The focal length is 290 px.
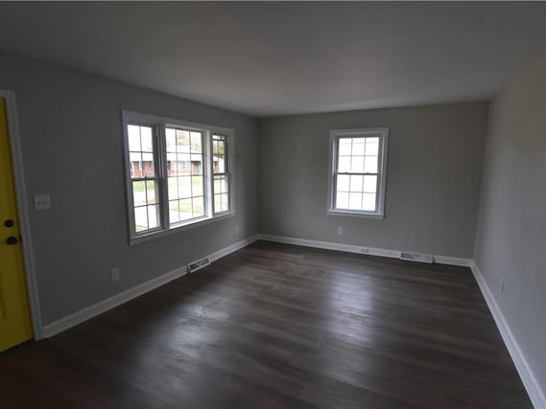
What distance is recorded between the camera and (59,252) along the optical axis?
258 cm

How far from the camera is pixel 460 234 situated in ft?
14.6

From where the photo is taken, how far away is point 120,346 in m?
2.43

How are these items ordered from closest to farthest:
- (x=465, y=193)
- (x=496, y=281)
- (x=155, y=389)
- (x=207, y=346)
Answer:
(x=155, y=389)
(x=207, y=346)
(x=496, y=281)
(x=465, y=193)

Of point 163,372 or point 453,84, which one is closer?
point 163,372

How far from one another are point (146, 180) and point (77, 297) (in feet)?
4.65

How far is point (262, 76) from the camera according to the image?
9.26 ft

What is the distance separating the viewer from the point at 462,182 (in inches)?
171

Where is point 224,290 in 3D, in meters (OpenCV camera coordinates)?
(-0.61, 1.06, 3.56)

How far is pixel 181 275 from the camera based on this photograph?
156 inches

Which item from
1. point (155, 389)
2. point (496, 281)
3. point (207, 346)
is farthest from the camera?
point (496, 281)

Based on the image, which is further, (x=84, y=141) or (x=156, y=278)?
(x=156, y=278)

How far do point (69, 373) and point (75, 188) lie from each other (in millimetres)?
1568

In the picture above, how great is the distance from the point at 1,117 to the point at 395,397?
11.6 ft

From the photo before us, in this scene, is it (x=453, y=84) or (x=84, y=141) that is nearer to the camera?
(x=84, y=141)

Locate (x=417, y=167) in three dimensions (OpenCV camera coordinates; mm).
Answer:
(2222, -577, 4568)

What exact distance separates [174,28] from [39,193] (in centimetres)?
182

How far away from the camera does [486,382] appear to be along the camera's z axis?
214cm

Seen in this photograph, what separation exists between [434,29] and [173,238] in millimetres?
3426

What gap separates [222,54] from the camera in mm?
2248

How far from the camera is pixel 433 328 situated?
2.83m

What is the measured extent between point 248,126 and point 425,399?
456cm

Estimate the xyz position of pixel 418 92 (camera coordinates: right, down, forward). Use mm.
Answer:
(1742, -1347, 3558)
